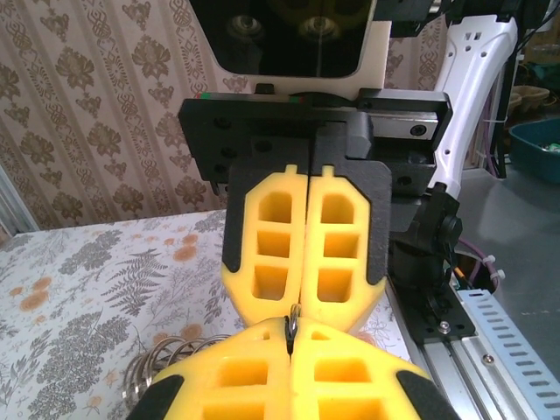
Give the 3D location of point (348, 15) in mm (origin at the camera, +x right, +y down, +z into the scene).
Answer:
(16, -48, 83)

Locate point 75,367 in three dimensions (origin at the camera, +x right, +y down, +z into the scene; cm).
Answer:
(-25.5, 19.4, 41.5)

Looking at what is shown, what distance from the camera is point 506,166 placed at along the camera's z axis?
2.269ft

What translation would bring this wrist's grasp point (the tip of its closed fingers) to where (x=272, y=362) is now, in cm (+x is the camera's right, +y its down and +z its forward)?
(-0.4, -0.4, -2.6)

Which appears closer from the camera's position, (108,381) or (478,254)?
(108,381)

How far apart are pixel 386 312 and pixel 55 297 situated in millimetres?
497

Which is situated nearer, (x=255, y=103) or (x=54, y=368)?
(x=255, y=103)

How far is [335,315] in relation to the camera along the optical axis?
0.099 m

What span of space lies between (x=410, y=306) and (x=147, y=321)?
1.143 ft

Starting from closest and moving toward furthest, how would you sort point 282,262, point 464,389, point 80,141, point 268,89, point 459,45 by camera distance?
point 282,262, point 268,89, point 464,389, point 459,45, point 80,141

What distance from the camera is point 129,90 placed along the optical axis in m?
0.625

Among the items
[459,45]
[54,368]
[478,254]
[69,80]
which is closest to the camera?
[459,45]

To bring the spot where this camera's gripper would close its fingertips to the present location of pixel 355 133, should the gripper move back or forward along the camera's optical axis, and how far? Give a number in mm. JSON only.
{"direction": "forward", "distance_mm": 23}

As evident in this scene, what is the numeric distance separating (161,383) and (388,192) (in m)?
0.083

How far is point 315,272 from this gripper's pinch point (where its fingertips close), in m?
0.020

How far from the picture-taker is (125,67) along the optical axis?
0.604 meters

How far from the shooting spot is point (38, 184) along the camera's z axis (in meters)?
0.723

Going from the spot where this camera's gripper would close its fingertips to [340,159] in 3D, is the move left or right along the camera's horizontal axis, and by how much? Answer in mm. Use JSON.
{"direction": "right", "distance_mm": 17}

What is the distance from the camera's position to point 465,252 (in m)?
0.499

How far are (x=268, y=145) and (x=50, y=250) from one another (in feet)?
2.267

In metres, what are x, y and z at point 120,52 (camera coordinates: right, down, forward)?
(-0.285, -0.276, 0.592)

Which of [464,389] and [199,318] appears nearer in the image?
[464,389]

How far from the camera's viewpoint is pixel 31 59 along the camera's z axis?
0.594m

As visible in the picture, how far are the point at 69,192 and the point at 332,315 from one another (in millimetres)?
799

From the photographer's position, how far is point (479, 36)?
0.366 m

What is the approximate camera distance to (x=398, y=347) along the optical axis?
38.4 cm

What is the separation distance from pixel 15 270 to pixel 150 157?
0.314 m
